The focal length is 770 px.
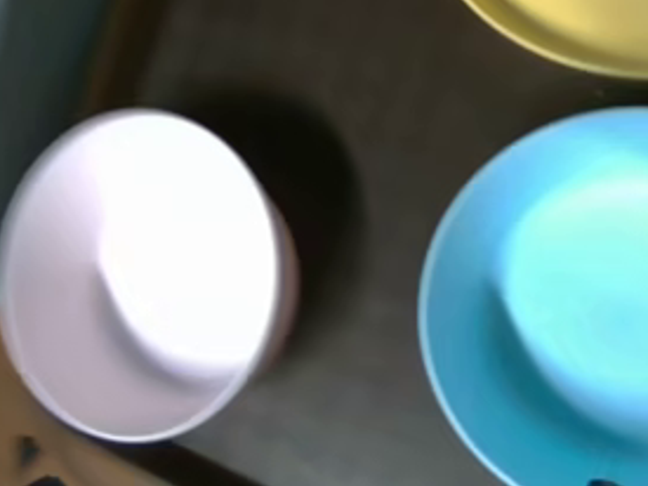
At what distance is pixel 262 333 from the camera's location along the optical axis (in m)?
0.254

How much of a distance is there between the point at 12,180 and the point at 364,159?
154 millimetres

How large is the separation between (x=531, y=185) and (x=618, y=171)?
2.8 centimetres

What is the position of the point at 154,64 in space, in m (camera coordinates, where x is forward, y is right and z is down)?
(0.337, -0.074, -0.078)

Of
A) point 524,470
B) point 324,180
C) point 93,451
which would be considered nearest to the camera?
point 524,470

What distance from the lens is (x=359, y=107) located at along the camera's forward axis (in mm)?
302

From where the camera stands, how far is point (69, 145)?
289 mm

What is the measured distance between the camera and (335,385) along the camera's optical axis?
29.3 centimetres

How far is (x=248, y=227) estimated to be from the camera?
30.2cm

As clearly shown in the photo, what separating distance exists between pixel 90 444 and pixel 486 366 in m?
0.181

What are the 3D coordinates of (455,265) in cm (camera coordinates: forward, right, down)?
(24.7, 4.2, 0.7)

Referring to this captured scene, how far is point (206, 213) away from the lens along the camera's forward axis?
31.0 centimetres

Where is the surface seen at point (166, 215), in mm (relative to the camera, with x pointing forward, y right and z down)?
(318, -65, -11)

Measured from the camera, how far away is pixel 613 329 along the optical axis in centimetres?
25.8

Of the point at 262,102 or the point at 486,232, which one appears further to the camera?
the point at 262,102

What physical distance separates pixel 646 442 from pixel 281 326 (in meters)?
0.129

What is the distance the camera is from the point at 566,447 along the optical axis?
9.81 inches

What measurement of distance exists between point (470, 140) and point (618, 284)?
7.4cm

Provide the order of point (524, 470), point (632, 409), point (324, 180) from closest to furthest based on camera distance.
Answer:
point (524, 470) → point (632, 409) → point (324, 180)

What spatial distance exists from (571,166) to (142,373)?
18.5 centimetres

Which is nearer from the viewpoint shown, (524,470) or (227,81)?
(524,470)

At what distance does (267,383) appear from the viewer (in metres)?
0.303

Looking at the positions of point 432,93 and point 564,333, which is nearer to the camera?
point 564,333
